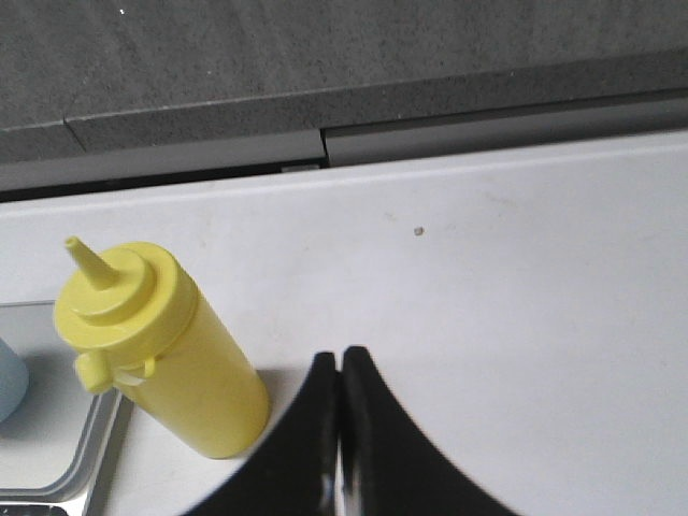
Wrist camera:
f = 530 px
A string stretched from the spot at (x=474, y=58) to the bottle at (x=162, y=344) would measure 13.3 inches.
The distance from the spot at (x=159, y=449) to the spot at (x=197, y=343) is 5.9 inches.
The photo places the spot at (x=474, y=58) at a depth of 17.3 inches.
